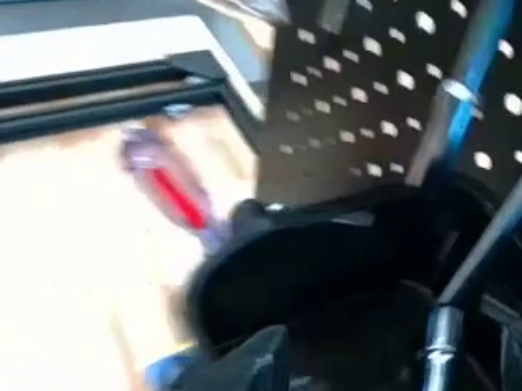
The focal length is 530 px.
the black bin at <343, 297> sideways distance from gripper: 1.0 cm left
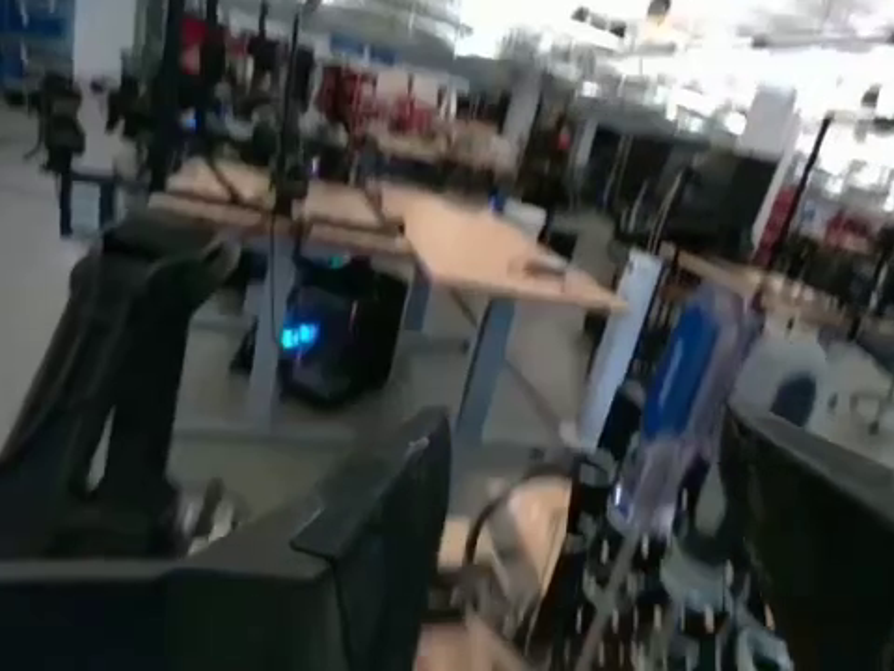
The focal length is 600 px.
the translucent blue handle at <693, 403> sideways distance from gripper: 5.9 cm right
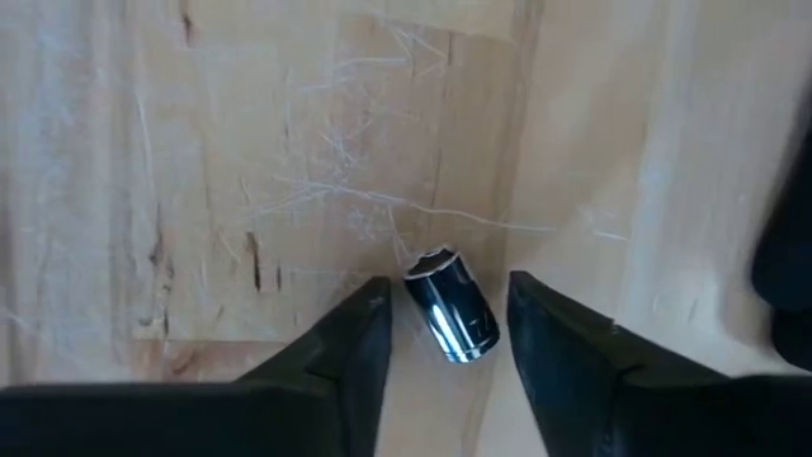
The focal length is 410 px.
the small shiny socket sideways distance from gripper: 0.1 cm right
